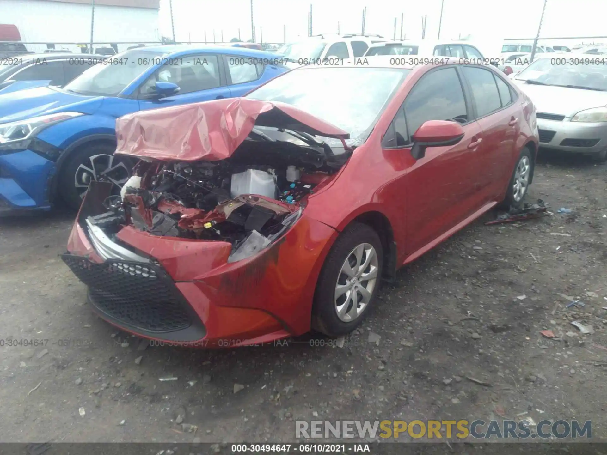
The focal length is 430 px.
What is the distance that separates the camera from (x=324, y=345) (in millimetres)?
2645

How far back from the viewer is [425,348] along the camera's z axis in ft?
8.68

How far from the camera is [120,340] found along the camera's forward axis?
2703mm

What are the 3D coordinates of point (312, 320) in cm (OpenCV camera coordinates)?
(5, 53, 248)

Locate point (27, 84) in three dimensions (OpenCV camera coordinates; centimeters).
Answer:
(-420, -218, 659)

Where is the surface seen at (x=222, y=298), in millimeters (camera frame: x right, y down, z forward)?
(-395, 345, 2107)

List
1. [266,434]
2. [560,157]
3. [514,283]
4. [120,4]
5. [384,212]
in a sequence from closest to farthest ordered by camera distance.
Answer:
[266,434] < [384,212] < [514,283] < [560,157] < [120,4]

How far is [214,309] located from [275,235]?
47cm

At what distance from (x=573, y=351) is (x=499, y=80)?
2648 millimetres

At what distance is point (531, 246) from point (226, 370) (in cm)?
300

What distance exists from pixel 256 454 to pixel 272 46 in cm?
2277

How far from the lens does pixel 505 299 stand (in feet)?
10.4

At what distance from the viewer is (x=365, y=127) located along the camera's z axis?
9.20ft

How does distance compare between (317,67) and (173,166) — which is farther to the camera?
(317,67)

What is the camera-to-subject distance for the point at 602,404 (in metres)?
2.24

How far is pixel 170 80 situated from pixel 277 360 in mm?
3992

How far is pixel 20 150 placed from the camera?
4078mm

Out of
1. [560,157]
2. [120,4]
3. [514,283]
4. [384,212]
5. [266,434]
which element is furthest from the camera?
[120,4]

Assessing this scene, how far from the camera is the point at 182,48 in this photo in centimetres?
548

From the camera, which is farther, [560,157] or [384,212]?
[560,157]

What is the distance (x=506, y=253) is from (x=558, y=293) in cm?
65

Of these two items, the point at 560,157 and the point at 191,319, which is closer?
the point at 191,319

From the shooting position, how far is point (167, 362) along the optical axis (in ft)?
8.29
